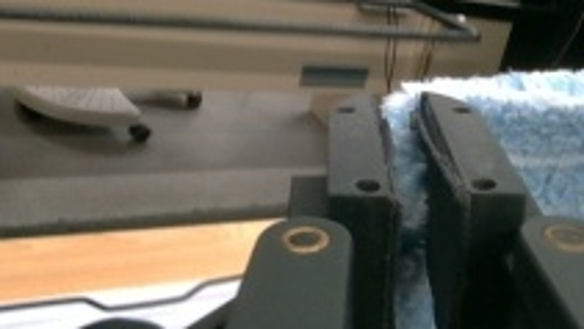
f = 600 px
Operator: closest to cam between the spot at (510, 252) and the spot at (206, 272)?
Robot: spot at (510, 252)
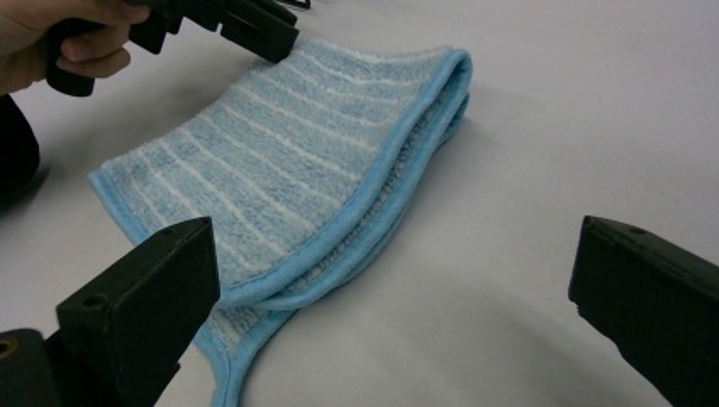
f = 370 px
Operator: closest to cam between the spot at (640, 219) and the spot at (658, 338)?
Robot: spot at (658, 338)
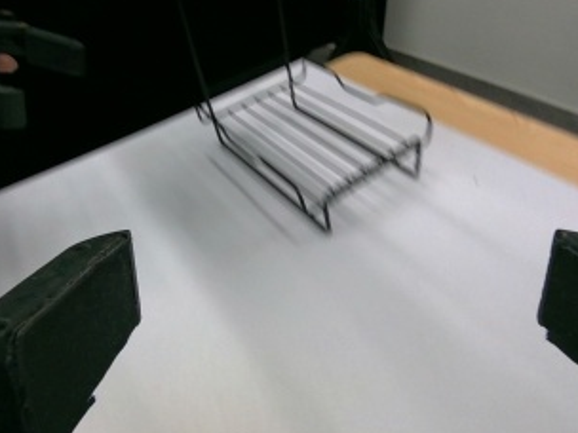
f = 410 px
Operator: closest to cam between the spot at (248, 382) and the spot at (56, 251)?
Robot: spot at (248, 382)
